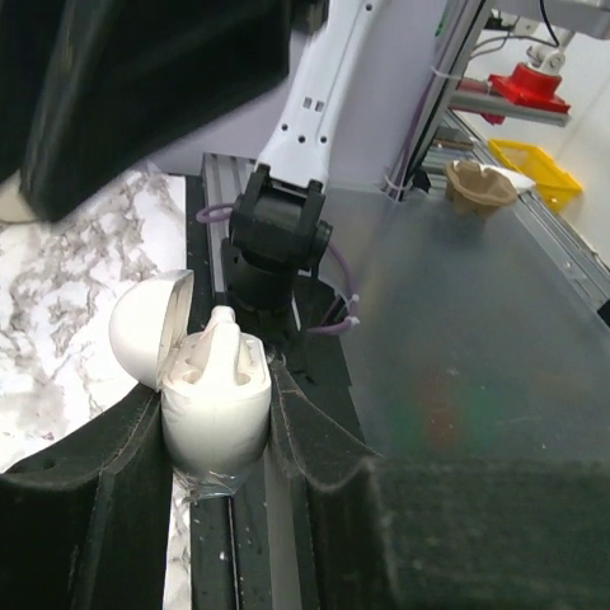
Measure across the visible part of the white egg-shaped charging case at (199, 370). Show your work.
Physical span: about 4.5 cm
Edges: (149, 278), (251, 463)
Apparent span = sqrt((251 - 149)^2 + (463 - 278)^2) = 211 px
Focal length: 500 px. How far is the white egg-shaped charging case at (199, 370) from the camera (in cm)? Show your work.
Distance from the camera = focal length * physical span / apparent span = 500 * 4.5 / 211 = 10.7 cm
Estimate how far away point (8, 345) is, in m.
0.435
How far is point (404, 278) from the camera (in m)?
0.621
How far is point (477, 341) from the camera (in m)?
0.564
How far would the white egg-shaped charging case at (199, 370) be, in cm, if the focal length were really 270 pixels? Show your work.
Distance from the camera = focal length * physical span / apparent span = 270 * 4.5 / 211 = 5.8 cm
